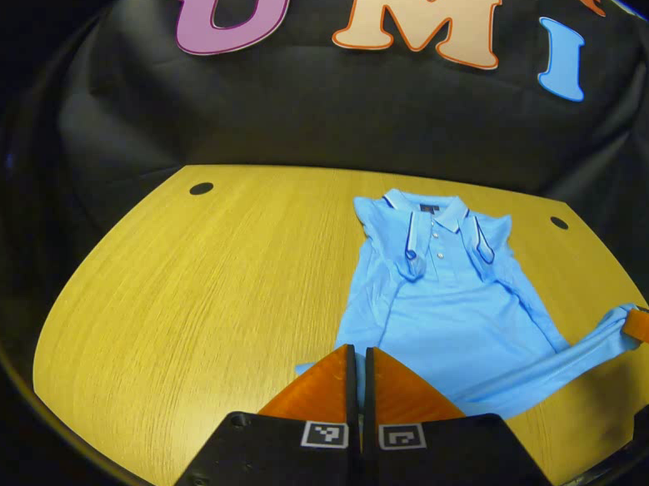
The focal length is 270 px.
Taking 10 centimetres as the threshold, is the spot at (235, 362) beyond it from the camera?
=> Yes.
In this picture, how far from the camera is the light blue polo shirt at (453, 307), in centimeters?
=> Approximately 27.7 centimetres.
What is the direct line distance between the wooden bench at (199, 290) and the light blue polo shirt at (453, 307), in centimeters?
=> Approximately 30.8 centimetres.
How far off is the wooden bench at (199, 290) from whoever took this picture, in centimeters?
=> Approximately 30.0 centimetres.
What's the range from the camera to the spot at (540, 175), in centimeters?
=> Approximately 49.8 centimetres.
What distance is the spot at (369, 56) from the camera at, in centimeters?
=> Approximately 37.6 centimetres.
